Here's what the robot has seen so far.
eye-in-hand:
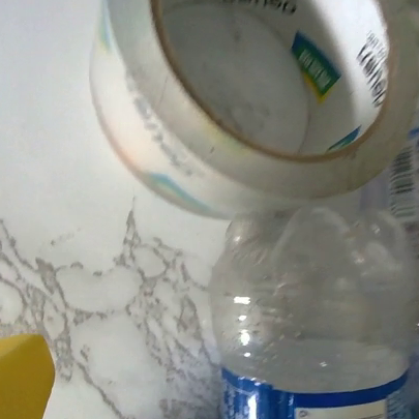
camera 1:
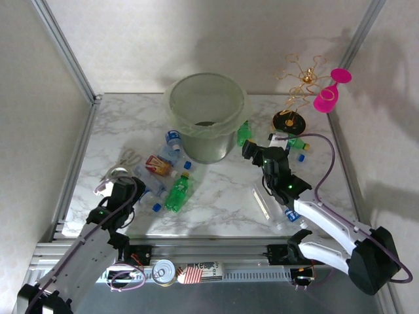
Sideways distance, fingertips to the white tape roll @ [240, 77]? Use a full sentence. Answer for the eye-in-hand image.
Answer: The arm's lateral step to align the jaws with the white tape roll @ [240, 77] is 0.6 centimetres to the left.
